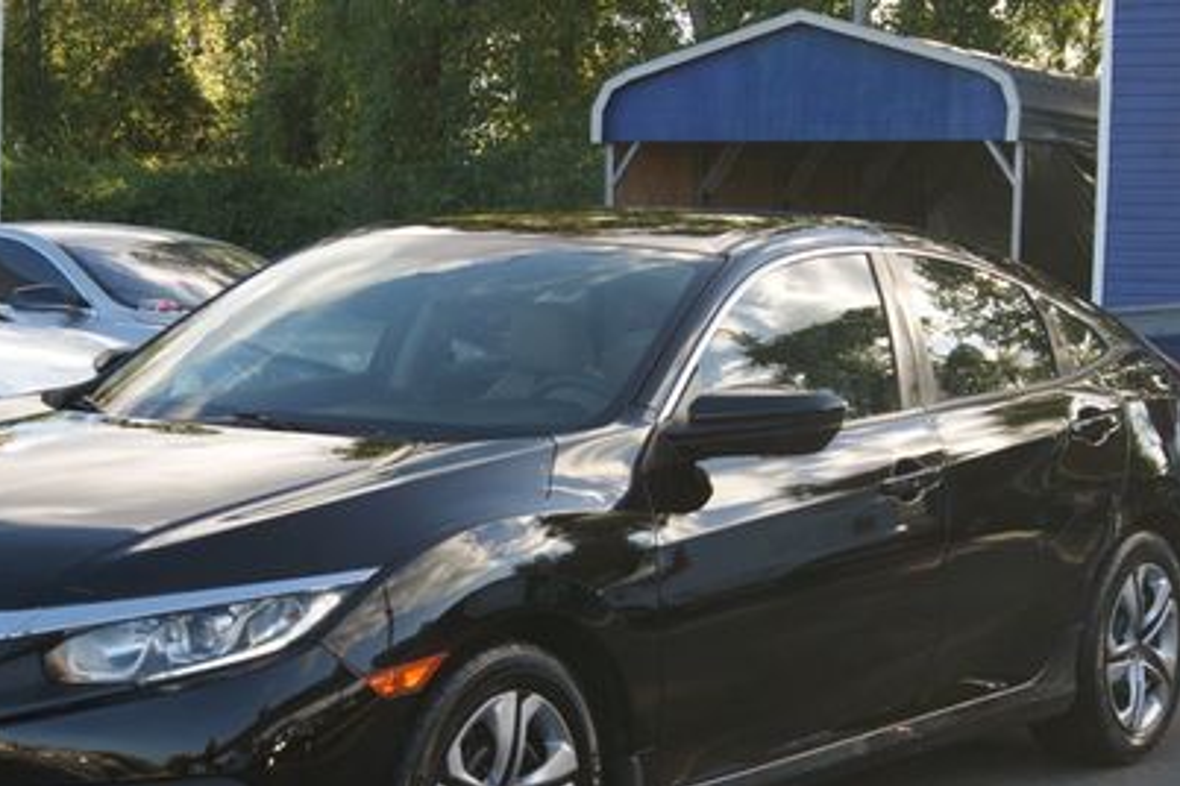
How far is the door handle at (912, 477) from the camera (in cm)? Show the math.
Opposite edges: (881, 482), (943, 481)
Real span ≈ 13.9 cm
Apparent span = sqrt((943 - 881)^2 + (482 - 481)^2) = 62 px
Focal length ≈ 2240 px
Depth = focal length * real span / apparent span = 2240 * 13.9 / 62 = 502.2 cm
